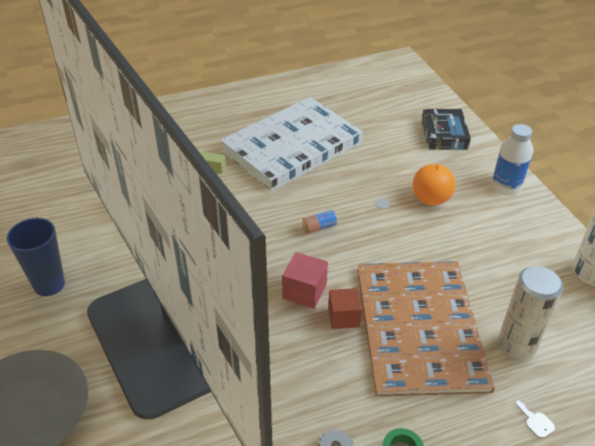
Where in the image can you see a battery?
(319, 221)

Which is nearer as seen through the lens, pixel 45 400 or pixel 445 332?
pixel 45 400

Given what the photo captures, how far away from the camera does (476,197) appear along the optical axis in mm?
1173

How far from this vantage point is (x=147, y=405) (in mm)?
870

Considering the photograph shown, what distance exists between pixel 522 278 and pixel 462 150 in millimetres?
446

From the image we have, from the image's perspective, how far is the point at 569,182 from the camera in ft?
7.083

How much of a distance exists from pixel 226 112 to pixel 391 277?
51.3cm

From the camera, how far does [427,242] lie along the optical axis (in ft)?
3.591

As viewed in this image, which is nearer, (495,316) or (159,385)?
(159,385)

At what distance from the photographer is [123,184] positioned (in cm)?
81.6

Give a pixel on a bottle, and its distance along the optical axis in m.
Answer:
[513,162], 1.128 m

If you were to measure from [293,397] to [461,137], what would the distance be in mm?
594

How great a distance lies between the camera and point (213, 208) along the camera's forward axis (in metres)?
0.519

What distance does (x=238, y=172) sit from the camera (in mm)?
1215

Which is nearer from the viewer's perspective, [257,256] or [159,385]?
[257,256]

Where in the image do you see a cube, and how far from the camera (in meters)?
(304, 280), 0.969 meters

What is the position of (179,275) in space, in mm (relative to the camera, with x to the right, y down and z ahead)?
(-121, 54, 715)

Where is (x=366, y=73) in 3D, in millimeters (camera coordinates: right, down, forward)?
(143, -309, 1447)

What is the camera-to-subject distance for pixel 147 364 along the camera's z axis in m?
0.914

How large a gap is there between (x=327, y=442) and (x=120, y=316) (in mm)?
341

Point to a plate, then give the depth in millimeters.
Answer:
(22, 401), 878 millimeters
